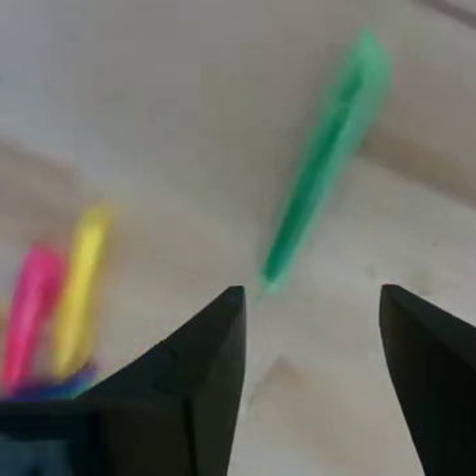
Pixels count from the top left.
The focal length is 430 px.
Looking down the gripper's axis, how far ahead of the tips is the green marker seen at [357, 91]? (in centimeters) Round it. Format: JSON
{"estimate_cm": 4}

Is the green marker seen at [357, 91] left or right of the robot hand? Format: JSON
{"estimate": "right"}

